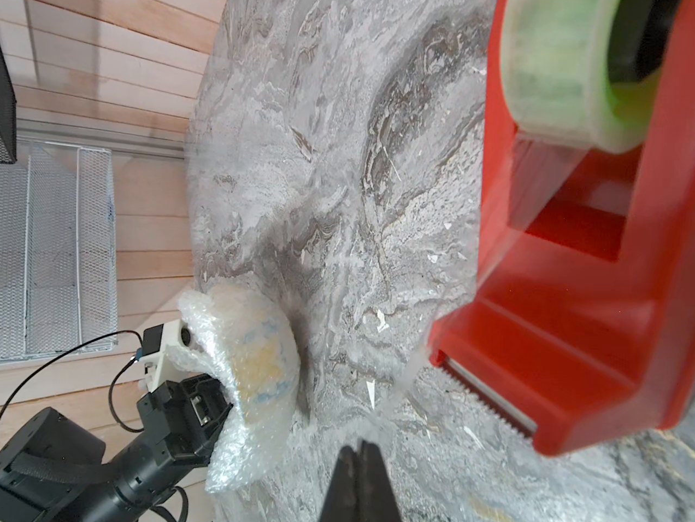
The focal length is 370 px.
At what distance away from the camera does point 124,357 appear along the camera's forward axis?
0.705 m

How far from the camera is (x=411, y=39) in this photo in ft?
0.690

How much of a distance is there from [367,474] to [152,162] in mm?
859

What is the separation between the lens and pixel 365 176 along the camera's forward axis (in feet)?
0.836

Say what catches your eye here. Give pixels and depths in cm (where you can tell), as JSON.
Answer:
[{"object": "red tape dispenser", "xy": [654, 285]}, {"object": "bowl", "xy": [263, 366], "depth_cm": 29.1}]

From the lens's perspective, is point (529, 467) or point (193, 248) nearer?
point (529, 467)

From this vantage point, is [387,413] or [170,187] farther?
[170,187]

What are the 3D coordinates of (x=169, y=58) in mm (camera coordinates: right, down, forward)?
(-286, -305, 602)

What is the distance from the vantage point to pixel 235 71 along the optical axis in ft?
1.604

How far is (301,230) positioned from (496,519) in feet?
0.815

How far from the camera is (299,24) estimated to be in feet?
1.079

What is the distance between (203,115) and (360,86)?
485 millimetres

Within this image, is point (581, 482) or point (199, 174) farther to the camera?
point (199, 174)

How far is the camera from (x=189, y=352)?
0.381 meters

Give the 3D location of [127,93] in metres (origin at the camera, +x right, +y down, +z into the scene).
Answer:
(-0.390, -0.278, 0.665)

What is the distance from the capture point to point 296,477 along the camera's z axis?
0.369 meters

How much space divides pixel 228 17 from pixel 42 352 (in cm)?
56.0

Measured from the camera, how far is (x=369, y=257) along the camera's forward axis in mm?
254
